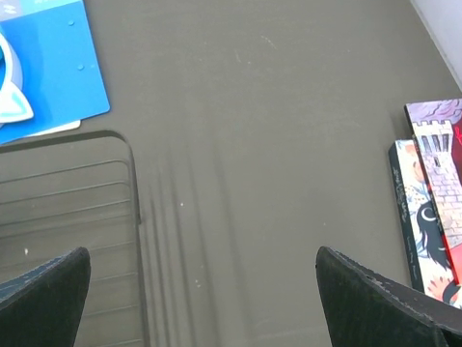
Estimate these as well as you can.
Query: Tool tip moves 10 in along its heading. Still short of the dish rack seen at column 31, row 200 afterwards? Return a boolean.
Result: false
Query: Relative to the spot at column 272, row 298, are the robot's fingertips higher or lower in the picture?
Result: higher
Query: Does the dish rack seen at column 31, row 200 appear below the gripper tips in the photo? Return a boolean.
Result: false
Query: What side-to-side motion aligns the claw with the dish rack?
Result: 7.7 in to the left
